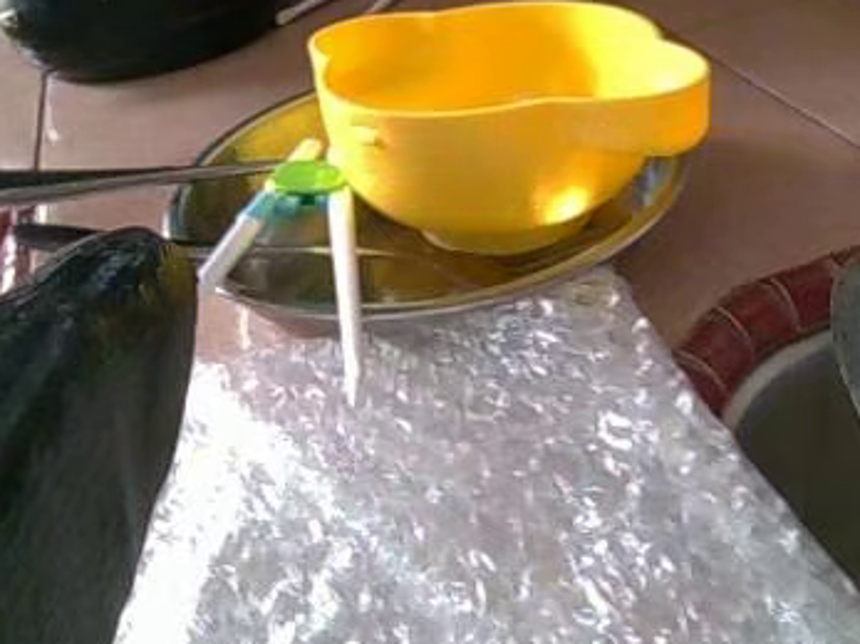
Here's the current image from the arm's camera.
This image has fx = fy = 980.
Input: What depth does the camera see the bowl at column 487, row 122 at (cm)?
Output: 26.1 cm
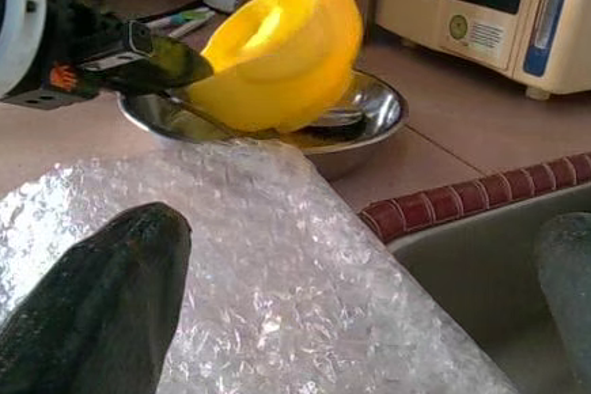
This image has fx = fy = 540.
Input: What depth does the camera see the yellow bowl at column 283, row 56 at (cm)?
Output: 24.9 cm
